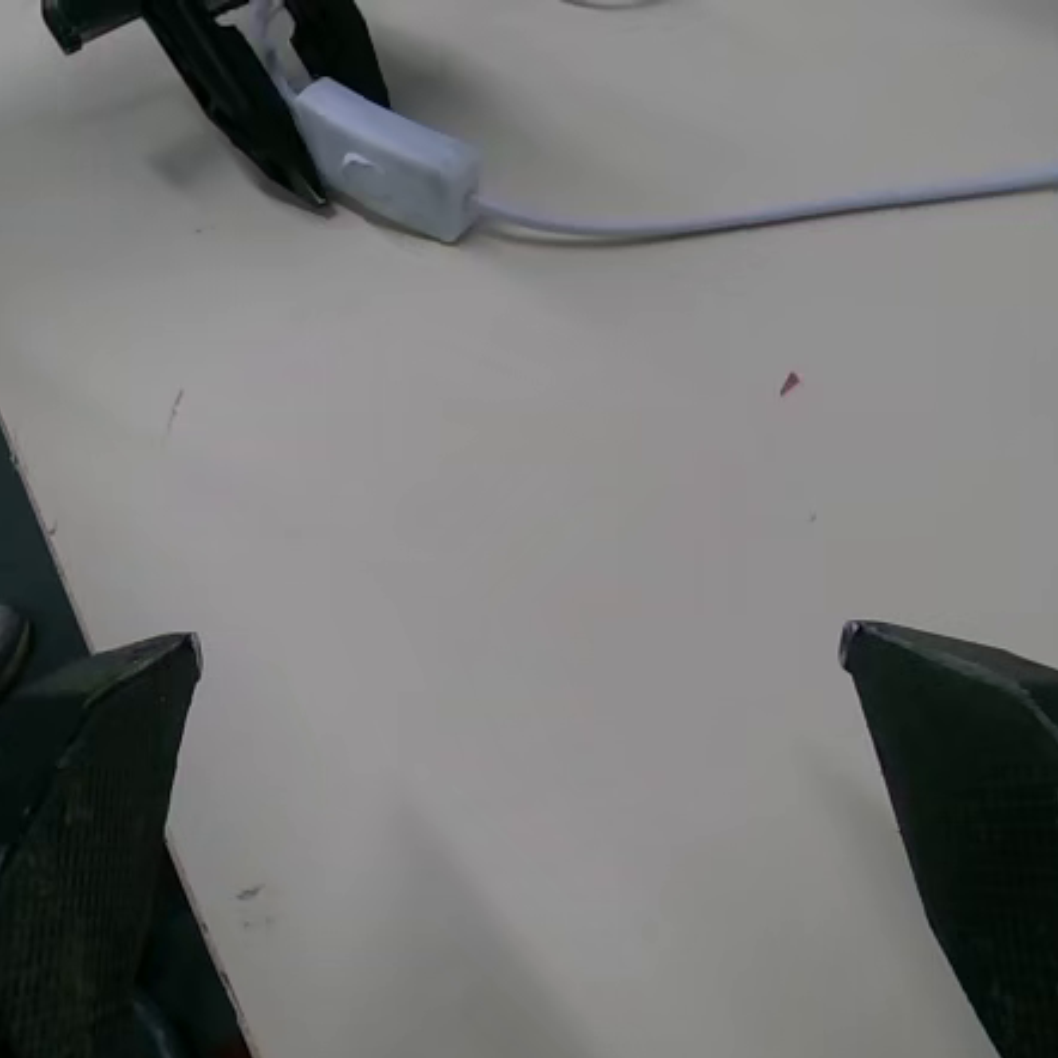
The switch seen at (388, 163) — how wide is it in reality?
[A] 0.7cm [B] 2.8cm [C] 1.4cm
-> [B] 2.8cm
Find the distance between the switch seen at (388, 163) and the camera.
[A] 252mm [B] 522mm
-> [A] 252mm
